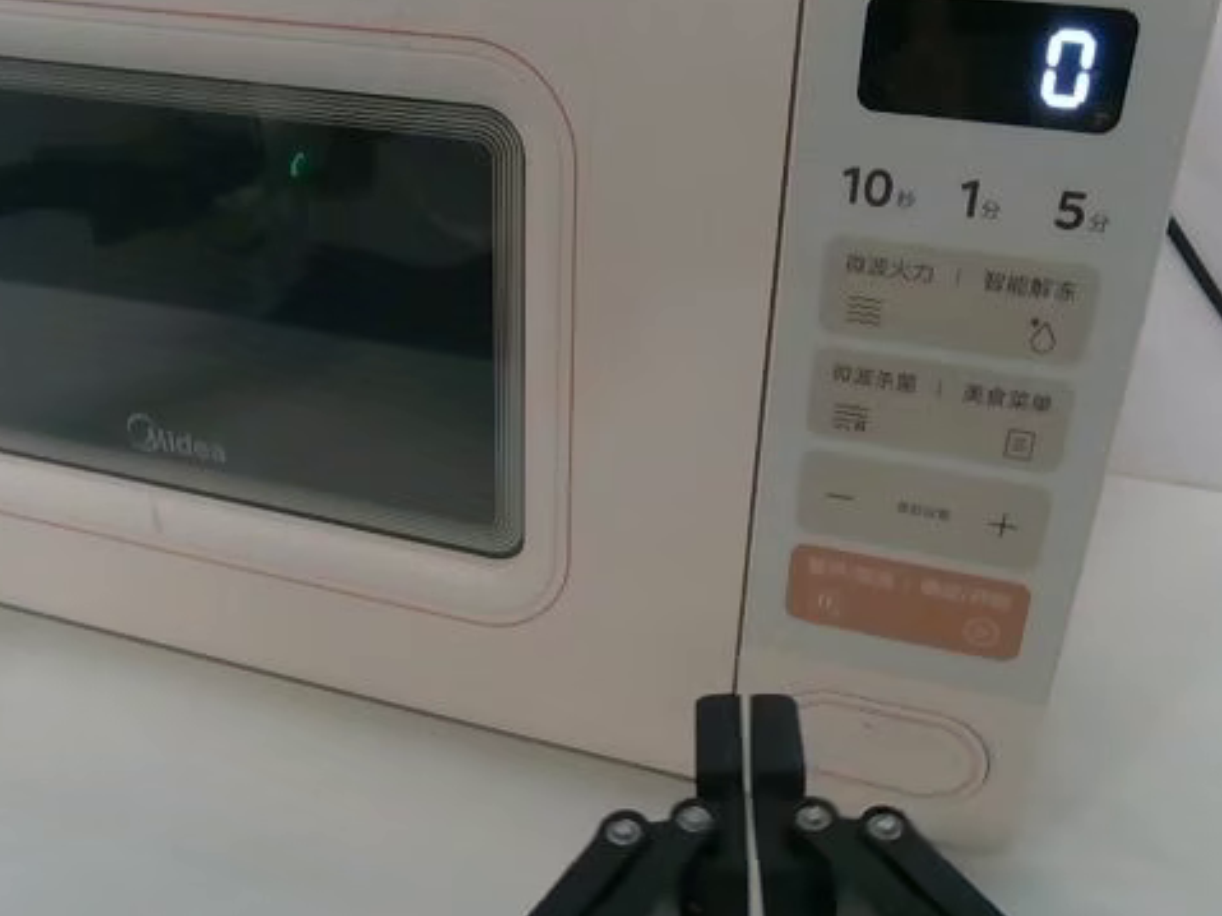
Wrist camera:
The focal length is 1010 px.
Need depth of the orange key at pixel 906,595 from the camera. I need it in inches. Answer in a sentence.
The orange key at pixel 906,595 sits 9.8 inches from the camera.

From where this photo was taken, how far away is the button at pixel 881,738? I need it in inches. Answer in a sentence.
The z-distance from the camera to the button at pixel 881,738 is 10.5 inches.

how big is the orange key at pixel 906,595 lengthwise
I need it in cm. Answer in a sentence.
Measured along its longest side, the orange key at pixel 906,595 is about 5.8 centimeters.

